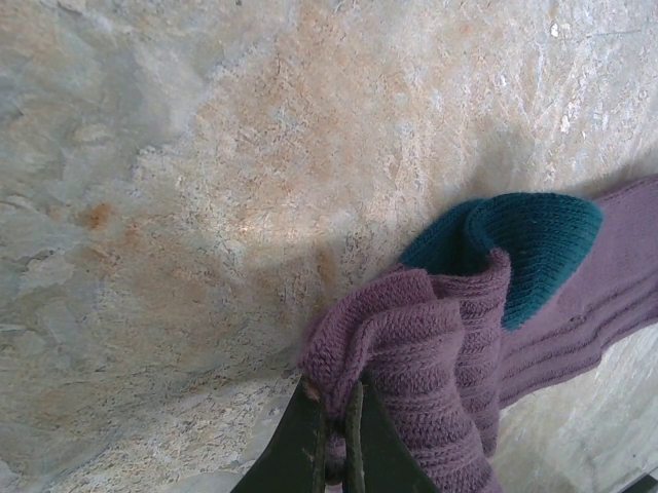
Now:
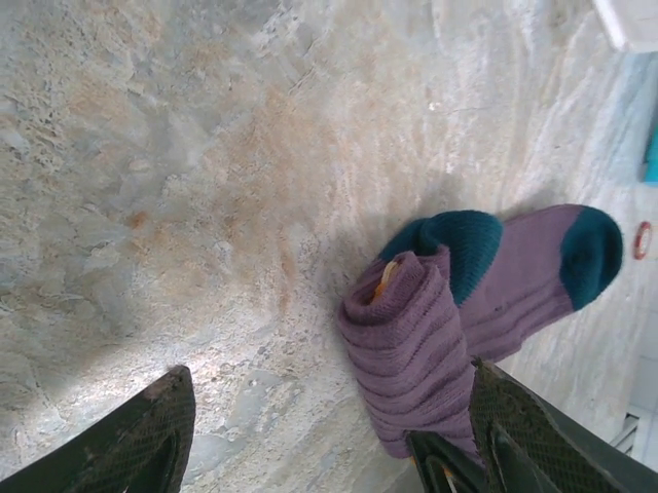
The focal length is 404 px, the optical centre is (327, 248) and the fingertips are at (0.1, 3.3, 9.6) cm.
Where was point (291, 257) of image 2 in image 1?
[331, 256]
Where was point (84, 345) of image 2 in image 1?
[35, 387]
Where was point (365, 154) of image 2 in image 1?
[448, 107]
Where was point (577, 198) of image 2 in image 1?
out of view
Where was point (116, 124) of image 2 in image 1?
[44, 66]
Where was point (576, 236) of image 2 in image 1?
out of view
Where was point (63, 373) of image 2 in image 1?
[8, 422]
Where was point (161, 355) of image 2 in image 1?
[148, 390]
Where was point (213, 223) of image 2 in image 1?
[215, 216]
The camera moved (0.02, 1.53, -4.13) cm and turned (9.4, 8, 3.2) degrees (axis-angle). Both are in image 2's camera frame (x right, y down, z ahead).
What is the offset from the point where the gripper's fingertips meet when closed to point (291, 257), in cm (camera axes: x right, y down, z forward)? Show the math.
Same point in image 1: (331, 256)
Lens distortion: small
With the camera's turn undone = (331, 256) rotated by (-9.4, -8, -3.2) degrees = (276, 325)
Disparity in y = 325 - 257 = 68 px
Pixels from centre = 325 - 248 = 77 px
Depth = (focal length * move down - pixels from centre * move ahead) / disparity = (404 * 1.53 - 77 * (-4.13)) / 68 = (618.12 - (-318.01)) / 68 = 936.13 / 68 = 13.8 cm
Right of the camera = (x - centre x) * depth / focal length = (291 - 327) * 13.8 / 404 = -1.2 cm
Down from the camera = (y - centre y) * depth / focal length = (257 - 248) * 13.8 / 404 = 0.3 cm
From the fingertips = (right, down, depth) - fingertips = (-1.2, 0.3, 13.8) - (0.1, 3.3, 9.6) = (-1.3, -3.0, 4.2) cm
Would the fingertips close on that exact spot? no
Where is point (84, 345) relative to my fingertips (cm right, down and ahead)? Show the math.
Same point in image 1: (35, 387)
Lens distortion: small
With the camera's turn undone = (35, 387) rotated by (-9.4, -8, -3.2) degrees = (-80, 513)
Disparity in y = 513 - 345 = 168 px
Pixels from centre = 513 - 248 = 265 px
Depth = (focal length * move down - pixels from centre * move ahead) / disparity = (404 * 1.53 - 265 * (-4.13)) / 168 = (618.12 - (-1094.45)) / 168 = 1712.57 / 168 = 10.2 cm
Right of the camera = (x - centre x) * depth / focal length = (84 - 327) * 10.2 / 404 = -6.1 cm
Down from the camera = (y - centre y) * depth / focal length = (345 - 248) * 10.2 / 404 = 2.4 cm
From the fingertips = (right, down, depth) - fingertips = (-6.1, 2.4, 10.2) - (0.1, 3.3, 9.6) = (-6.2, -0.9, 0.6) cm
Would the fingertips close on that exact spot? no
